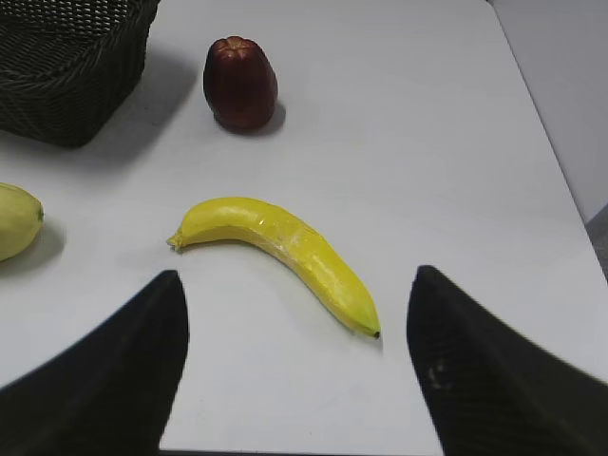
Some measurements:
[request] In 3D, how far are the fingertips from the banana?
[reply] 23.8 cm
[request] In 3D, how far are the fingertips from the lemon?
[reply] 30.0 cm
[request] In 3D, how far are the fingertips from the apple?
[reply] 33.1 cm
